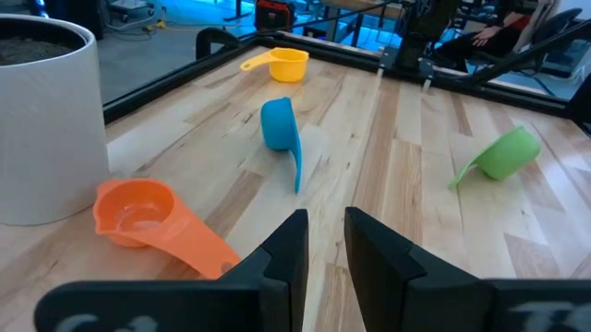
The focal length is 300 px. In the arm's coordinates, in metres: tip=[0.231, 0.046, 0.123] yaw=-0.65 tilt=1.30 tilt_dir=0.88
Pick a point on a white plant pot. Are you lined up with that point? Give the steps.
White plant pot: pixel (54, 160)
Spot straight below the gripper: below the picture
Offset right in the picture ≈ -0.192 m
Offset up in the picture ≈ 0.113 m
Picture right, in the arm's axes = (cos(yaw), sin(yaw)) = (cos(-0.65), sin(-0.65)) = (0.796, -0.605)
Picture up, in the arm's axes = (-sin(yaw), cos(yaw)) = (0.605, 0.796)
Move = offset right × picture right + offset up × picture up = -0.192 × (0.796, -0.605) + 0.113 × (0.605, 0.796) = (-0.084, 0.206) m
Goal = tip + move = (0.231, 0.046) + (-0.084, 0.206) = (0.147, 0.252) m
Distance to move = √((-0.084)² + 0.206²) = 0.222 m
Lined up (within 0.02 m)? 0.222 ≥ 0.02, so no
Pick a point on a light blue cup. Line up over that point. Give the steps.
Light blue cup: pixel (278, 118)
Spot straight below the gripper: below the picture
Offset right in the picture ≈ -0.024 m
Offset up in the picture ≈ 0.246 m
Picture right, in the arm's axes = (cos(yaw), sin(yaw)) = (cos(-0.65), sin(-0.65)) = (0.796, -0.605)
Picture up, in the arm's axes = (-sin(yaw), cos(yaw)) = (0.605, 0.796)
Move = offset right × picture right + offset up × picture up = -0.024 × (0.796, -0.605) + 0.246 × (0.605, 0.796) = (0.130, 0.210) m
Goal = tip + move = (0.231, 0.046) + (0.130, 0.210) = (0.361, 0.256) m
Distance to move = √(0.130² + 0.210²) = 0.247 m
Lined up before the move (within 0.02 m)? 0.247 ≥ 0.02, so no
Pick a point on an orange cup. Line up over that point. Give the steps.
Orange cup: pixel (144, 218)
Spot straight below the gripper: below the picture
Offset right in the picture ≈ -0.129 m
Offset up in the picture ≈ 0.110 m
Picture right, in the arm's axes = (cos(yaw), sin(yaw)) = (cos(-0.65), sin(-0.65)) = (0.796, -0.605)
Picture up, in the arm's axes = (-sin(yaw), cos(yaw)) = (0.605, 0.796)
Move = offset right × picture right + offset up × picture up = -0.129 × (0.796, -0.605) + 0.110 × (0.605, 0.796) = (-0.036, 0.166) m
Goal = tip + move = (0.231, 0.046) + (-0.036, 0.166) = (0.195, 0.212) m
Distance to move = √((-0.036)² + 0.166²) = 0.170 m
Lined up before the move (within 0.02 m)? 0.170 ≥ 0.02, so no
